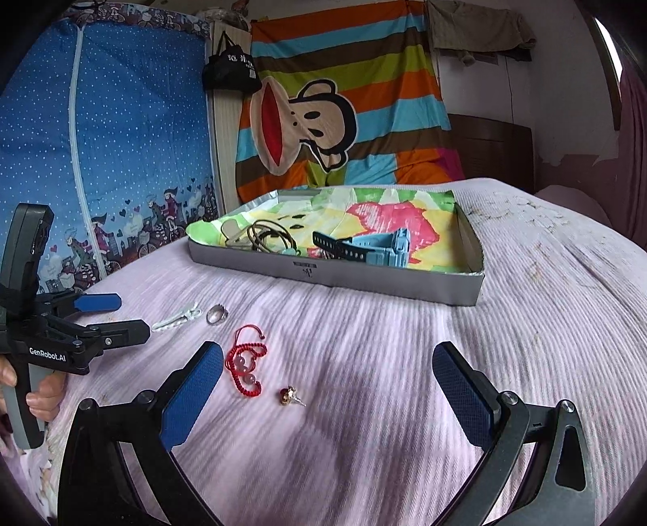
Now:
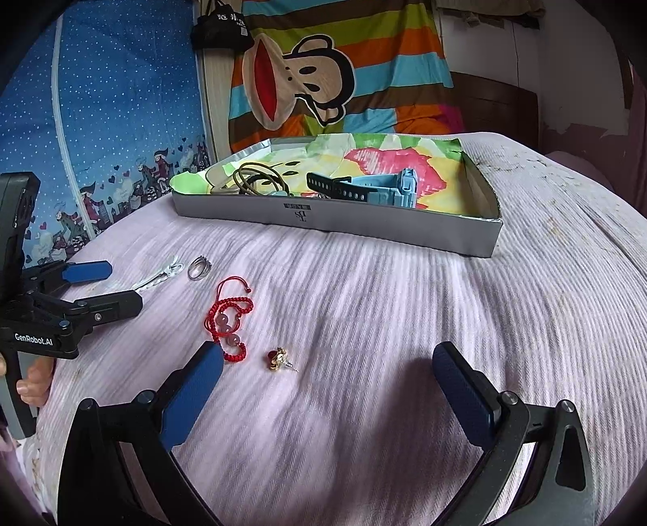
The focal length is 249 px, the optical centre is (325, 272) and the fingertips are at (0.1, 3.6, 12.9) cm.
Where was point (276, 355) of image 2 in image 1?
[287, 392]
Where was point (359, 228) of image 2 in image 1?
[359, 283]
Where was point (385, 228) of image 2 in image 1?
[381, 284]
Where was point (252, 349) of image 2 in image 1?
[266, 386]
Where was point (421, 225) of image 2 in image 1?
[412, 281]
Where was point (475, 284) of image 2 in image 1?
[458, 330]
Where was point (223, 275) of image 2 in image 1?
[240, 323]
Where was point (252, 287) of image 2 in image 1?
[265, 334]
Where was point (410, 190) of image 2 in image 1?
[403, 250]
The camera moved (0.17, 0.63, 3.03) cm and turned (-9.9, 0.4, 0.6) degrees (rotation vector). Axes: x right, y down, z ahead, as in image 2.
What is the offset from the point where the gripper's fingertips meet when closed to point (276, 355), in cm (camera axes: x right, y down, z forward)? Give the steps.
Same point in image 1: (287, 392)
Lens distortion: too large to triangulate
Depth by eye ~ 12.8 cm
Right of the camera ~ -2.7 cm
Down from the camera ~ 4.5 cm
From the fingertips = (right, down, depth) - fingertips = (-2.7, 4.5, 12.8) - (0.1, 3.6, 12.9) = (-2.8, 0.9, -0.1) cm
Between the fingers? maybe
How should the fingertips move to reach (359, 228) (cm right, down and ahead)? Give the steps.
Same point in image 1: (359, 283)
Lens distortion: too large to triangulate
Depth by eye ~ 19.0 cm
Right of the camera ~ 2.7 cm
Down from the camera ~ -3.5 cm
From the fingertips = (right, down, depth) - fingertips = (2.7, -3.5, 19.0) - (0.1, 3.6, 12.9) = (2.6, -7.1, 6.1) cm
Between the fingers? no
